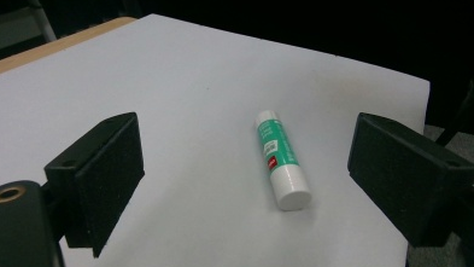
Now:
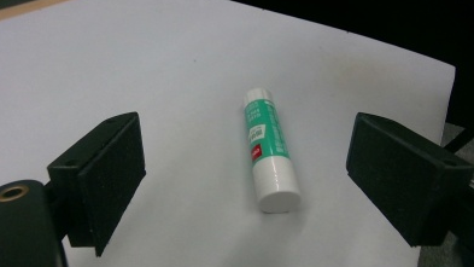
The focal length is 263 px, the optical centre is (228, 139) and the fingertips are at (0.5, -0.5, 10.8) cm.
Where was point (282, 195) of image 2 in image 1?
[297, 194]
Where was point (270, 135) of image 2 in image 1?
[282, 148]
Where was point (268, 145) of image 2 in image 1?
[281, 156]
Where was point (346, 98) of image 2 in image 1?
[340, 113]
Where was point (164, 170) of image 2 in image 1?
[195, 182]
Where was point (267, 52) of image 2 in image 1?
[269, 78]
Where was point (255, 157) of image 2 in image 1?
[271, 166]
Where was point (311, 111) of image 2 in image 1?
[312, 126]
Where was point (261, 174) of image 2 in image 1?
[278, 179]
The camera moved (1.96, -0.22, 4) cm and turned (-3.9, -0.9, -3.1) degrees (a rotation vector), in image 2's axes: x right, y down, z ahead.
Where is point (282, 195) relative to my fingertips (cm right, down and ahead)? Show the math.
Same point in image 1: (297, 194)
Lens distortion: small
Corrected for the turn = (297, 194) rotated by (3.9, 0.9, 3.1) degrees = (298, 179)
Disparity in x = 298 - 282 = 16 px
Pixels from centre = 298 - 228 = 70 px
Depth = (focal length × move right - pixels from centre × move ahead) / disparity = (263 × 1.96 - 70 × 4) / 16 = (515.48 - 280) / 16 = 235.48 / 16 = 14.7 cm
Right of the camera = (x - centre x) × depth / focal length = (282 - 228) × 14.7 / 263 = 3.0 cm
Down from the camera = (y - centre y) × depth / focal length = (195 - 139) × 14.7 / 263 = 3.1 cm
Offset = (right, down, depth) - fingertips = (3.0, 3.1, 14.7) - (0.5, -0.5, 10.8) = (2.5, 3.6, 3.9) cm
If I closed now, would that point be between the fingertips? no
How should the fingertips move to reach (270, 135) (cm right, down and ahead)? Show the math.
Same point in image 1: (282, 148)
Lens distortion: small
Corrected for the turn = (282, 148) rotated by (3.9, 0.9, 3.1) degrees = (286, 133)
Disparity in x = 286 - 270 = 16 px
Pixels from centre = 286 - 228 = 58 px
Depth = (focal length × move right - pixels from centre × move ahead) / disparity = (263 × 1.96 - 58 × 4) / 16 = (515.48 - 232) / 16 = 283.48 / 16 = 17.7 cm
Right of the camera = (x - centre x) × depth / focal length = (270 - 228) × 17.7 / 263 = 2.8 cm
Down from the camera = (y - centre y) × depth / focal length = (135 - 139) × 17.7 / 263 = -0.3 cm
Offset = (right, down, depth) - fingertips = (2.8, -0.3, 17.7) - (0.5, -0.5, 10.8) = (2.3, 0.2, 6.9) cm
If I closed now, would that point be between the fingertips? no
